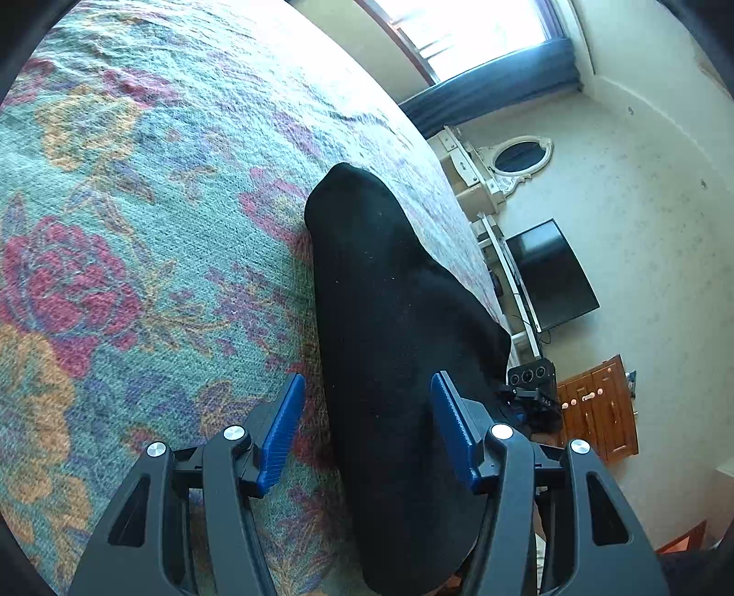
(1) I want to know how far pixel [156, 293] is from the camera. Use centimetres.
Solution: I'd estimate 8.3 cm.
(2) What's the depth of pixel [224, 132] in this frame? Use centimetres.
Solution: About 14.9 cm from the camera.
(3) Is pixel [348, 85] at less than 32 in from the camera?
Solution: yes
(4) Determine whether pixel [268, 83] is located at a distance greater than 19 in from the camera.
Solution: no
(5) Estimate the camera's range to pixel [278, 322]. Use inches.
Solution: 5.2 in or so.
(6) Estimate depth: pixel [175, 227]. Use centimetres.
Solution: 10.0 cm or so.
